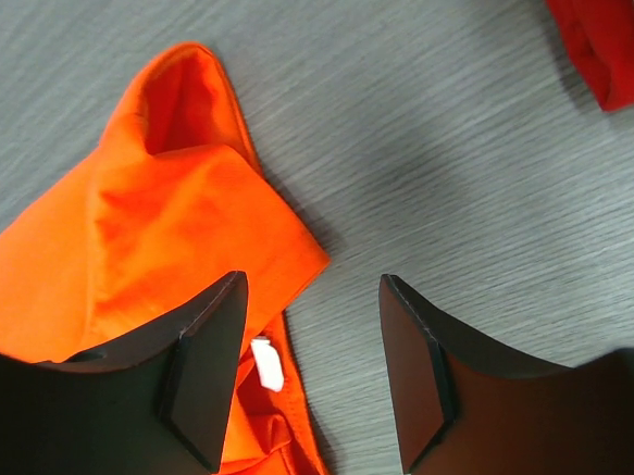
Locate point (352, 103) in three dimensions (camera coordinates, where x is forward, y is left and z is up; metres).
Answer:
(0.183, -0.016, 0.058)

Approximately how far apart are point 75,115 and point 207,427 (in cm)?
22.3

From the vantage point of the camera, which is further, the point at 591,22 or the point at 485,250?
the point at 485,250

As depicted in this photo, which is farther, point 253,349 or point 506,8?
point 253,349

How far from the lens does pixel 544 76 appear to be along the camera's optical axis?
0.153 m

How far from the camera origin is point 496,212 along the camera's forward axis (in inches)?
6.59

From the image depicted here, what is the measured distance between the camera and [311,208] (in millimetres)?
199

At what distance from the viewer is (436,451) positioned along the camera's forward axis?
0.080 m

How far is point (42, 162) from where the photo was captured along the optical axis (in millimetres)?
268

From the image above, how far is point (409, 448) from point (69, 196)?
223 millimetres

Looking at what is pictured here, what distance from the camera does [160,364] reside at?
7.2cm

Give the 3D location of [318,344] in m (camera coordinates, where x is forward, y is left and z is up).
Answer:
(0.208, -0.001, -0.052)

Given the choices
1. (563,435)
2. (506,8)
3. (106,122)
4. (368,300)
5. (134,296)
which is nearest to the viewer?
(563,435)

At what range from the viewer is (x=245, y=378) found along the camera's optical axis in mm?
216

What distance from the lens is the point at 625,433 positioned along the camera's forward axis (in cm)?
3.6

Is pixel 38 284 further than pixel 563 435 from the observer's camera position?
Yes

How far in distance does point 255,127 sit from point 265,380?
0.409 ft

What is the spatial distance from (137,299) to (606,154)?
216mm

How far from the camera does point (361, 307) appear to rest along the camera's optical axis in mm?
196

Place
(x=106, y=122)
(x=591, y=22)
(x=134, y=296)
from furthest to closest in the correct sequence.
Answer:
(x=106, y=122) → (x=134, y=296) → (x=591, y=22)

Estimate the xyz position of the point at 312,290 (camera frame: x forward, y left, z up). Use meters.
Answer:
(0.205, 0.002, -0.026)

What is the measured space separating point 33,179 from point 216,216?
0.523 feet

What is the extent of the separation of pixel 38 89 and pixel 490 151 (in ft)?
0.868
